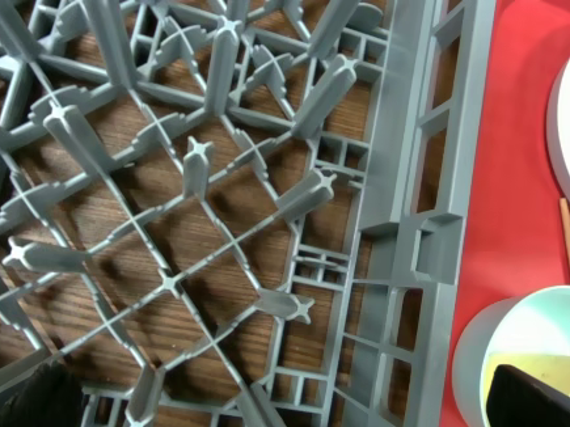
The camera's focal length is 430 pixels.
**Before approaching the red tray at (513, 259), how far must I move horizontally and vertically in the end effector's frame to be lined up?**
right: 0.159m; down: 0.072m

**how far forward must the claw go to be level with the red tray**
about 0.188m

